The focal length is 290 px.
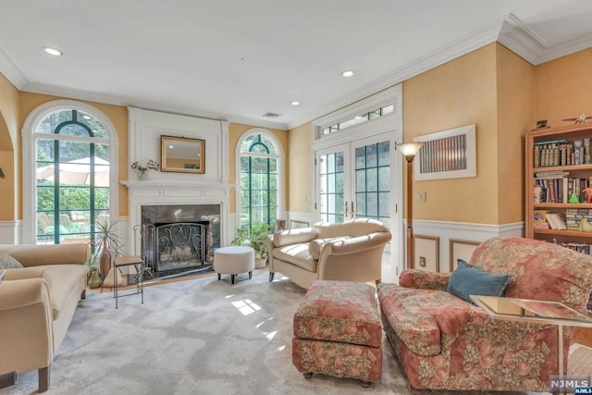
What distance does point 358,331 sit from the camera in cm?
178

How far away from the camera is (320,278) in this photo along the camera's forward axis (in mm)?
3127

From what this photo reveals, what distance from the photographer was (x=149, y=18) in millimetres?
2418

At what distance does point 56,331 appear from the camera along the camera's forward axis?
1.97 metres

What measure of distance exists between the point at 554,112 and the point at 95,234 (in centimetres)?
595

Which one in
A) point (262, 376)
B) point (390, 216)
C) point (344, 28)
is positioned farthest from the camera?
point (390, 216)

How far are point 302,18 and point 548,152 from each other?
265 centimetres

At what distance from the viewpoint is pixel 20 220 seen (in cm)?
375

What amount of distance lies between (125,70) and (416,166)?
361 cm

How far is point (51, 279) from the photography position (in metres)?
2.00

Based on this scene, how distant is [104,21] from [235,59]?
3.90 ft

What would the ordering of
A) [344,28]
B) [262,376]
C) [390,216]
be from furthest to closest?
[390,216] > [344,28] > [262,376]

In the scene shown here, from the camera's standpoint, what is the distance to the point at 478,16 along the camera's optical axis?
2.45m

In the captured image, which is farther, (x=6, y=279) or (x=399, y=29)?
(x=399, y=29)

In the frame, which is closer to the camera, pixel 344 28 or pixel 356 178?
pixel 344 28

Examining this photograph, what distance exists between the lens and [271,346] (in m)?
2.28

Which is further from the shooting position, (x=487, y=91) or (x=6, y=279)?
(x=487, y=91)

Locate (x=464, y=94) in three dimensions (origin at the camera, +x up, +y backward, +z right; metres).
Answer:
(1.04, -2.91, 1.71)

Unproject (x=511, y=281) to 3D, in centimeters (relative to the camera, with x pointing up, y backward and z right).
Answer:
(-53, -180, 135)

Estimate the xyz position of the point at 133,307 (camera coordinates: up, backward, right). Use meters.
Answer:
(-1.19, -3.10, -1.76)

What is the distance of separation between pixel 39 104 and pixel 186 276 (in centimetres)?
309

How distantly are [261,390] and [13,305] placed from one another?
1527 mm

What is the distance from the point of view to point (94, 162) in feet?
14.0
